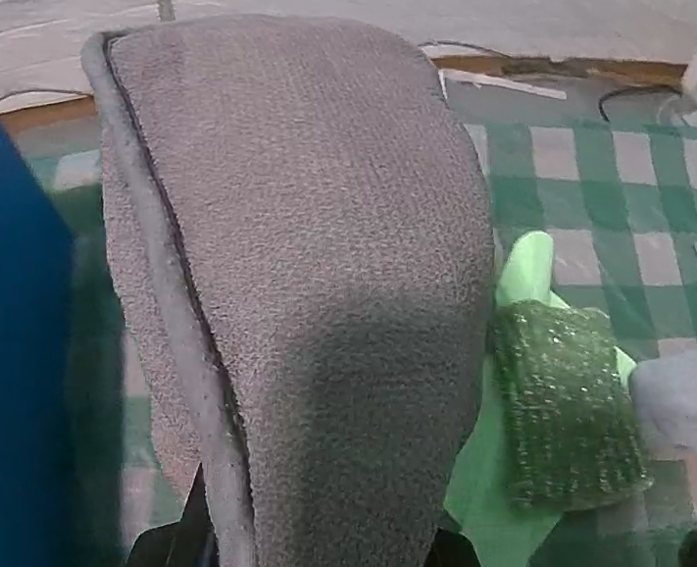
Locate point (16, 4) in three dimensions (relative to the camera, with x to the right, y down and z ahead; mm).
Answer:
(-469, -415, 707)

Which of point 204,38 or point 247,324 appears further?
point 204,38

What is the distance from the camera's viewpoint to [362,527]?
0.266 ft

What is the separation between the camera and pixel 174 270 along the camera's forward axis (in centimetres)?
11.3

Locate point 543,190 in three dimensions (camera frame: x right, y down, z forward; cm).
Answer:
(11.8, -5.6, 34.7)

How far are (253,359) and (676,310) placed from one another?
0.312m

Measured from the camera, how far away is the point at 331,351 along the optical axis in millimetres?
89

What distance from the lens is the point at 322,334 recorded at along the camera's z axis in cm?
9.0

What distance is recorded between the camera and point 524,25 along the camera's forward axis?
0.870 metres

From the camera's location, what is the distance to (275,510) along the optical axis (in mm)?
82

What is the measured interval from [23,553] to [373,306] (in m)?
0.186

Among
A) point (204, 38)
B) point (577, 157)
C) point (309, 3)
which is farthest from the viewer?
point (309, 3)

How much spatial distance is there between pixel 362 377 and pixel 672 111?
1051 mm

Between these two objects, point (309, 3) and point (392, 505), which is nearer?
point (392, 505)

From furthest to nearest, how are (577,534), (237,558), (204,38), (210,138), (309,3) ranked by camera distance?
(309,3), (577,534), (204,38), (210,138), (237,558)

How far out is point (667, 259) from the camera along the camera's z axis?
0.336 meters

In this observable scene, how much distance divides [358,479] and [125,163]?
94mm

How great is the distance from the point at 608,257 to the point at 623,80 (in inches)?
31.02

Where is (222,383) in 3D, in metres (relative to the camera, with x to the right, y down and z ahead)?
(-0.021, 0.016, 0.096)

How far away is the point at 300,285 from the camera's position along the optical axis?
3.74 inches

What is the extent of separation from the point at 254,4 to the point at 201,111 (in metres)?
0.756

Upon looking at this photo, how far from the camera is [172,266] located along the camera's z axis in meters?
0.114

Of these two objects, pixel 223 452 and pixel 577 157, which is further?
pixel 577 157
